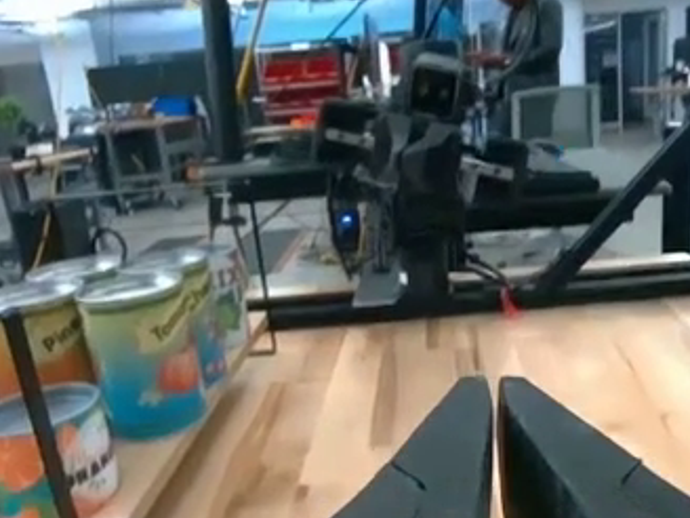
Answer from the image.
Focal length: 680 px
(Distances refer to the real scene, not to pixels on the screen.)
What distance is there between pixel (133, 407) and pixel (482, 468)? 41.9 centimeters.
Estimate the true distance between pixel (491, 306) and pixel (484, 436). 70.3 centimeters.
When you look at this photo, can you tell me which of the two, pixel (482, 468) or pixel (232, 60), is positioned farther away from the camera that took it? Pixel (232, 60).
Pixel (484, 436) and pixel (491, 306): which is further from the camera? Pixel (491, 306).
Need the closer of pixel (133, 407) and pixel (49, 47) to the camera. Pixel (133, 407).
Find the depth of pixel (114, 45). 499.1 centimeters.
Not the pixel distance, the real one: how far is pixel (232, 60) from pixel (49, 47)? 437.2 centimeters.
